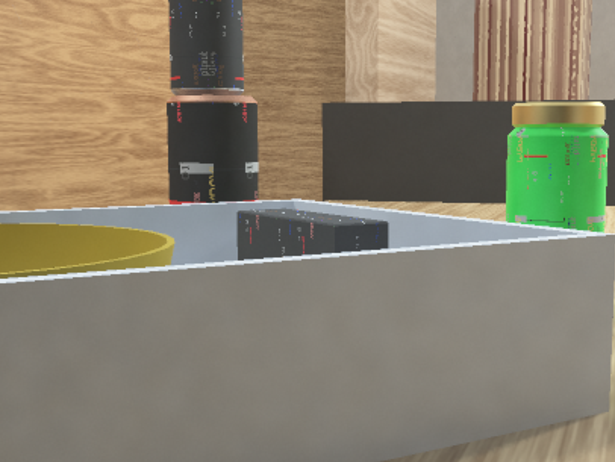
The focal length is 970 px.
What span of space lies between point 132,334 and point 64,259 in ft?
0.632

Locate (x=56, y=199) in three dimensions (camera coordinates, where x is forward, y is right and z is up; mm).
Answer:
(1264, -323, 41)

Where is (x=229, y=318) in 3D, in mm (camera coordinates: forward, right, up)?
(306, -25, -28)

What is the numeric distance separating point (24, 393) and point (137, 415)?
1.37 inches

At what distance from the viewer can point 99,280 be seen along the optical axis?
0.930 ft

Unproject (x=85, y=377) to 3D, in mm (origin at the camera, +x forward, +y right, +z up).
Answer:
(284, -65, -43)

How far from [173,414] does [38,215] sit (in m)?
0.257

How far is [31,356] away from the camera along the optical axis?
0.903ft

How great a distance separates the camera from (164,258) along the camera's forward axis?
37.3 cm

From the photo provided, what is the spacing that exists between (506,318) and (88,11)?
3.546 feet

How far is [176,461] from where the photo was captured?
0.987 feet

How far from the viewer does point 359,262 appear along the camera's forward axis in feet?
1.082

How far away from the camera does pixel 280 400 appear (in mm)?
318

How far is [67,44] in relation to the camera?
128.2cm

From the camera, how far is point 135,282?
289 mm

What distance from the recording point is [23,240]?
18.82 inches
